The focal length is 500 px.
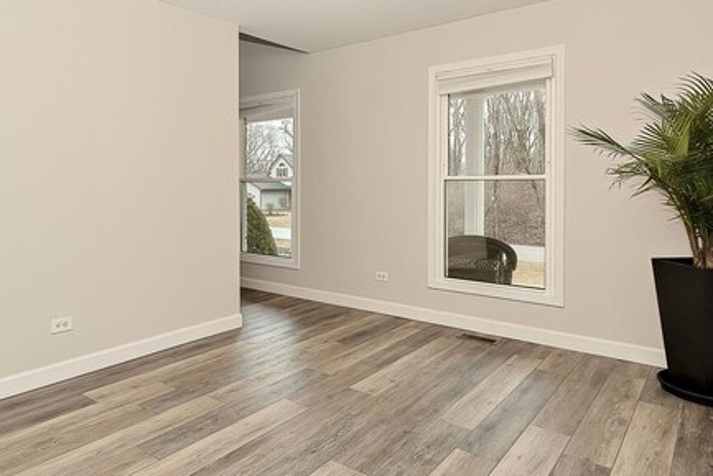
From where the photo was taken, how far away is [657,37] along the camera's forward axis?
11.1 feet

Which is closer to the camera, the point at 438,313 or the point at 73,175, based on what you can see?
the point at 73,175

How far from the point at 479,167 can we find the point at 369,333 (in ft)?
5.23

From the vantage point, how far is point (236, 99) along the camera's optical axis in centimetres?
394

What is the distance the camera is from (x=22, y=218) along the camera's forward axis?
2652mm

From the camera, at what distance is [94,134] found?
297 cm

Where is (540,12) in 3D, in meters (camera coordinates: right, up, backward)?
(1.31, 1.64, -3.72)

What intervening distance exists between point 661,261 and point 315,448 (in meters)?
2.18

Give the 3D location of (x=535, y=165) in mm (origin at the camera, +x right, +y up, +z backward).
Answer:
(1313, 553, -3932)

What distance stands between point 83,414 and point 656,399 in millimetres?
3034

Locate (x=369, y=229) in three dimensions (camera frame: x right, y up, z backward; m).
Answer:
(0.10, 0.09, -4.71)

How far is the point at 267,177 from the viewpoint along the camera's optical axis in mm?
5445

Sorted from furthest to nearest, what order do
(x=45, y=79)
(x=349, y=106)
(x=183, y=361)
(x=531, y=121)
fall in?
(x=349, y=106) > (x=531, y=121) > (x=183, y=361) > (x=45, y=79)

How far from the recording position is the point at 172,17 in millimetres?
3363

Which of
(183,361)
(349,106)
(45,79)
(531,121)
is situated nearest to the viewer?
(45,79)

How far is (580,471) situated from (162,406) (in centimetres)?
196

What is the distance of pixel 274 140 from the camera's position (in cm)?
536

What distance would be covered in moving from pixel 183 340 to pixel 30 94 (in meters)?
1.96

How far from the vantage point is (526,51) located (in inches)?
149

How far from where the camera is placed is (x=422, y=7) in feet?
12.1

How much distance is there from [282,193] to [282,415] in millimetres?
3166

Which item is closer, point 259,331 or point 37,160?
point 37,160

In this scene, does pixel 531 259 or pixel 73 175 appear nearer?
pixel 73 175
